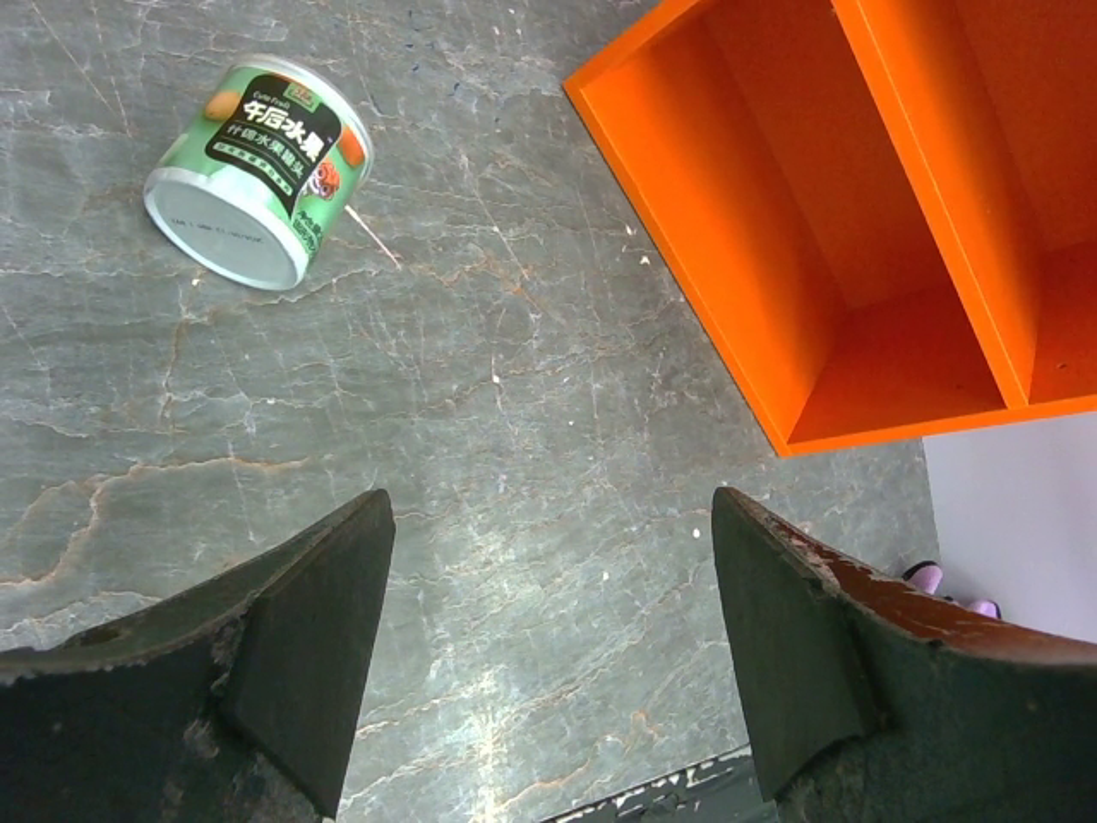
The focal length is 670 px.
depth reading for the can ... 24.1 centimetres.
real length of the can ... 9.2 centimetres.
